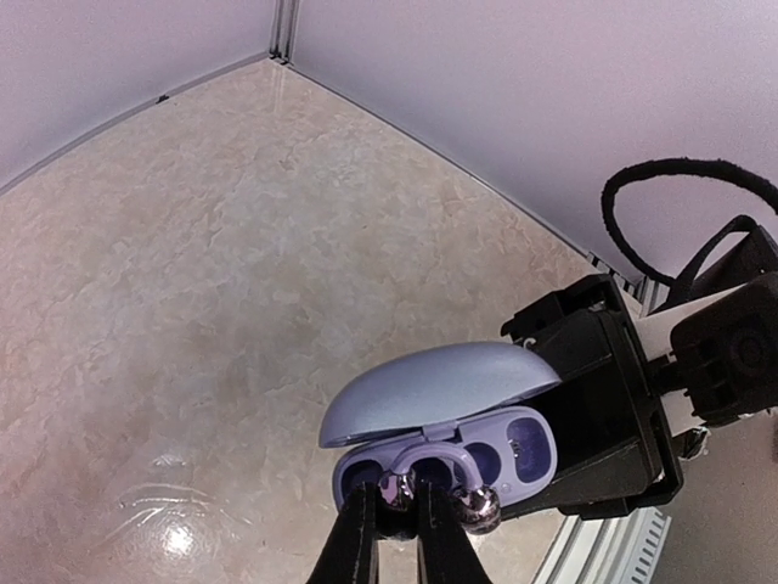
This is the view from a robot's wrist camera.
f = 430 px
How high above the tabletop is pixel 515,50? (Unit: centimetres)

16.3 cm.

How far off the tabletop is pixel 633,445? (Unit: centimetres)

23.3 cm.

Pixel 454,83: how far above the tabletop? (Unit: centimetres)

7.1 cm.

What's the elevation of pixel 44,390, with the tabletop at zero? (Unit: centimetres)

0.0 cm.

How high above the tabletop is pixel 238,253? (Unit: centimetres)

0.0 cm.

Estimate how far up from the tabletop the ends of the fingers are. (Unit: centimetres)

23.9 cm.

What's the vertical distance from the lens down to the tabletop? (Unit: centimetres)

34.2 cm.

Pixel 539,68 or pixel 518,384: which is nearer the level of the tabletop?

Pixel 539,68.

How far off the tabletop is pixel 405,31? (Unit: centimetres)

11.1 cm.

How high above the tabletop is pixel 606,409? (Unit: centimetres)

23.5 cm.

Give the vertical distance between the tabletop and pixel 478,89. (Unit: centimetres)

8.1 cm.

